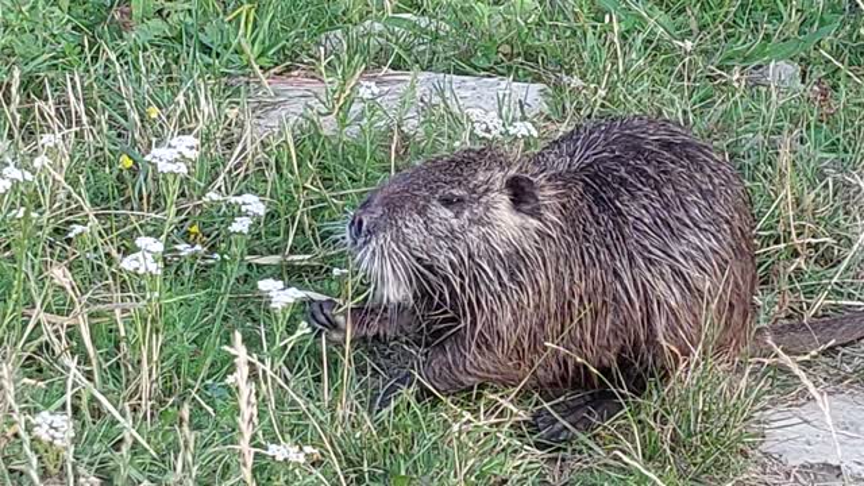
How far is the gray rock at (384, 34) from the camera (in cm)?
465.2
